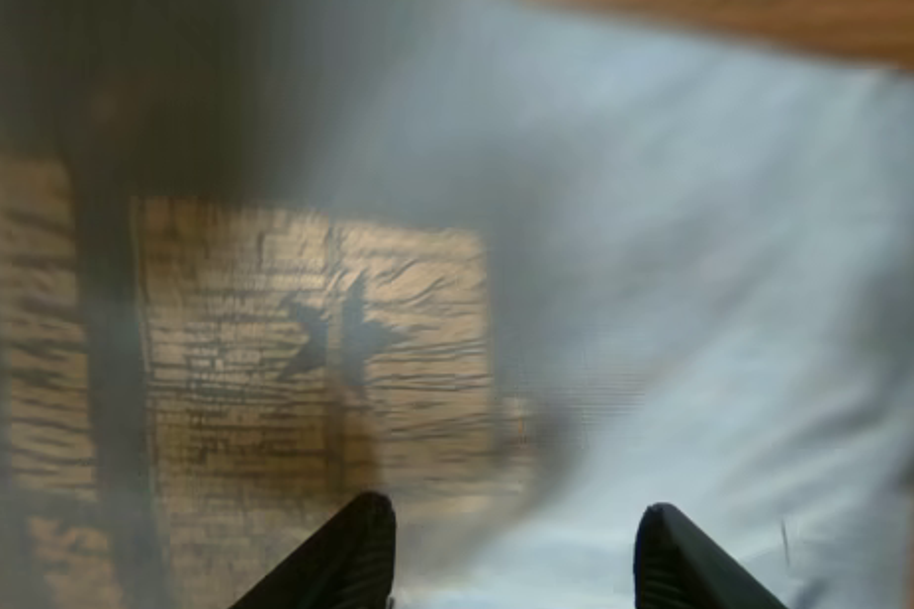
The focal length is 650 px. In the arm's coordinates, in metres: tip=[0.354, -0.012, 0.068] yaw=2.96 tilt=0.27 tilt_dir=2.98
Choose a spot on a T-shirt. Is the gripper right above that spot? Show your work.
T-shirt: at (402, 232)
Going straight down, the gripper lands at: (435, 306)
Offset right in the image ~ -0.007 m
Offset up in the image ~ 0.020 m
Image right, in the arm's axes = (cos(yaw), sin(yaw)) = (cos(2.96), sin(2.96)) = (-0.984, 0.181)
Image up, in the arm's axes = (-sin(yaw), cos(yaw)) = (-0.181, -0.984)
Move = offset right * image right + offset up * image up = -0.007 * (-0.984, 0.181) + 0.020 * (-0.181, -0.984) = (0.003, -0.021) m
New position = tip + move = (0.354, -0.012) + (0.003, -0.021) = (0.357, -0.033) m
Distance to move = sqrt(0.003**2 + (-0.021)**2) = 0.021 m
Lined up (within 0.02 m)? 0.021 >= 0.02, so no
